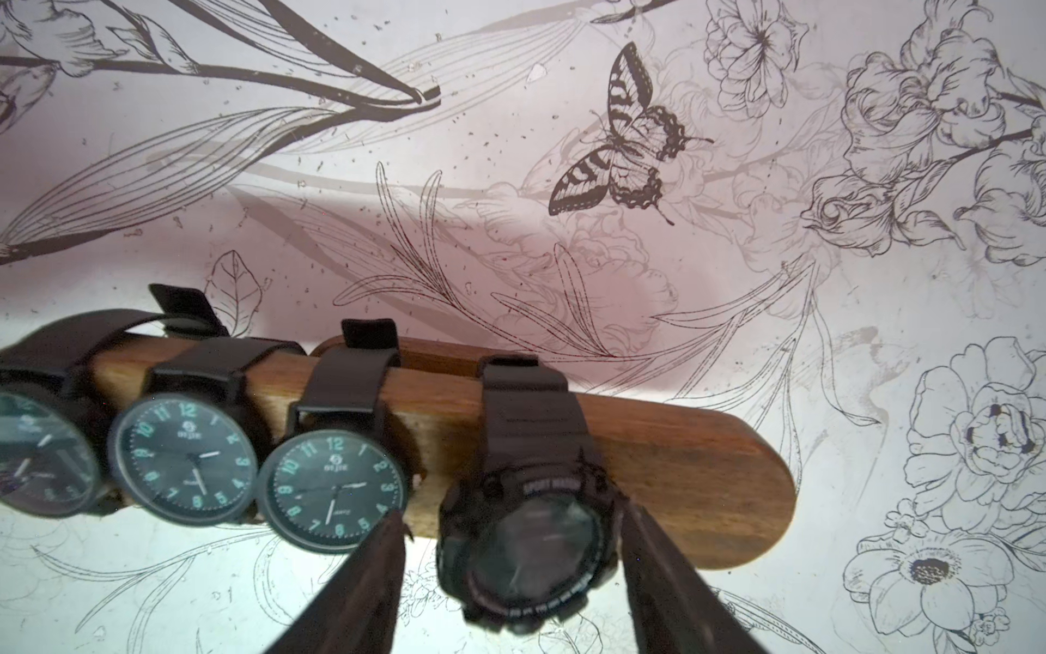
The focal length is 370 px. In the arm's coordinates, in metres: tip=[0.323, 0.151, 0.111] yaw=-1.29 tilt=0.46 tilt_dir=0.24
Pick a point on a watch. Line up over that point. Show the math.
Watch: pixel (335, 473)
Where the gripper would land: (515, 530)
Gap right in the picture ≈ -0.050 m
Gap up in the picture ≈ 0.011 m
Picture right, in the arm's axes = (cos(yaw), sin(yaw)) = (cos(-1.29), sin(-1.29)) = (0.277, -0.961)
Picture up, in the arm's axes = (-sin(yaw), cos(yaw)) = (0.961, 0.277)
Move = gap right × picture right + gap up × picture up = -0.050 × (0.277, -0.961) + 0.011 × (0.961, 0.277) = (-0.003, 0.051) m
Target = tip + move = (0.323, 0.151) + (-0.003, 0.051) = (0.320, 0.202) m
Distance to move = √((-0.003)² + 0.051²) = 0.051 m
Lined up before the move (within 0.02 m)? 0.051 ≥ 0.02, so no
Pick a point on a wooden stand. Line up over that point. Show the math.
Wooden stand: pixel (688, 459)
Where the gripper would land: (515, 530)
Gap right in the picture ≈ 0.051 m
Gap up in the picture ≈ 0.013 m
Picture right, in the arm's axes = (cos(yaw), sin(yaw)) = (cos(-1.29), sin(-1.29)) = (0.277, -0.961)
Picture up, in the arm's axes = (-sin(yaw), cos(yaw)) = (0.961, 0.277)
Move = gap right × picture right + gap up × picture up = 0.051 × (0.277, -0.961) + 0.013 × (0.961, 0.277) = (0.027, -0.045) m
Target = tip + move = (0.323, 0.151) + (0.027, -0.045) = (0.350, 0.106) m
Distance to move = √(0.027² + (-0.045)²) = 0.052 m
Lined up before the move (within 0.02 m)? 0.052 ≥ 0.02, so no
